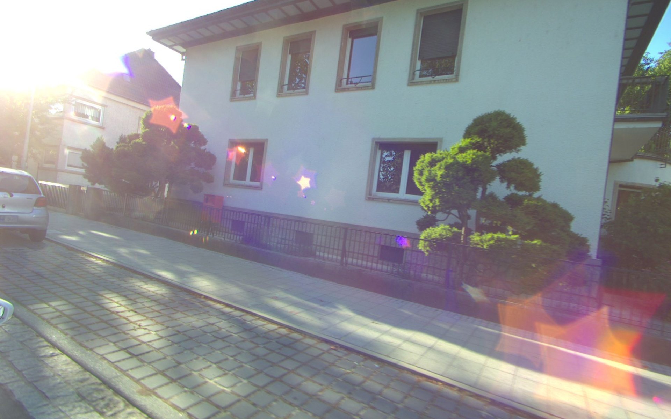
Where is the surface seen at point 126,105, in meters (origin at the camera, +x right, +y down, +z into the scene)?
(-14.43, -7.50, 23.68)

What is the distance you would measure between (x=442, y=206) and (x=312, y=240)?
548cm

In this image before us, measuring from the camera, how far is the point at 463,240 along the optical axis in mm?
6606

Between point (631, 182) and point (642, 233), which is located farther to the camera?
point (631, 182)

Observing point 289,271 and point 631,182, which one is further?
point 631,182

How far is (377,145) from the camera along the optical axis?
998cm

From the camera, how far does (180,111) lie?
11.9 meters

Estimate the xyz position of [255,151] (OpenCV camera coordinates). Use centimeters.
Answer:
(-349, -279, 1490)

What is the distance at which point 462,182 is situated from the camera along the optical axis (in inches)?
233

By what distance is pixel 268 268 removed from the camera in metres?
7.57

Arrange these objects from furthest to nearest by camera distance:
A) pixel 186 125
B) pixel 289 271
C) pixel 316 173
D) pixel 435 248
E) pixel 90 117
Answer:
pixel 90 117 → pixel 186 125 → pixel 316 173 → pixel 289 271 → pixel 435 248

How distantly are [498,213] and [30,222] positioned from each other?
922cm

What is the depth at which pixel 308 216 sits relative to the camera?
1106 centimetres

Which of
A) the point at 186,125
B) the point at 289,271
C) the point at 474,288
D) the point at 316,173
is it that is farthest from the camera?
the point at 186,125

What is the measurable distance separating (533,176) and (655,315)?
3981mm

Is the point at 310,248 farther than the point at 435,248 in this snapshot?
Yes

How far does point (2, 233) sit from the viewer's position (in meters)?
8.22

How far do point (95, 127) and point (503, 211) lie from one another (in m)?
25.4

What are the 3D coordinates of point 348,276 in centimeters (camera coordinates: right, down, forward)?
(22, 108, 679)

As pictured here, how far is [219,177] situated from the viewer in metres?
13.4

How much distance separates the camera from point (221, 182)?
1332 cm

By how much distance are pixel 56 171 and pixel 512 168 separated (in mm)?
25216

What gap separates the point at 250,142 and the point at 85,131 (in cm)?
1593
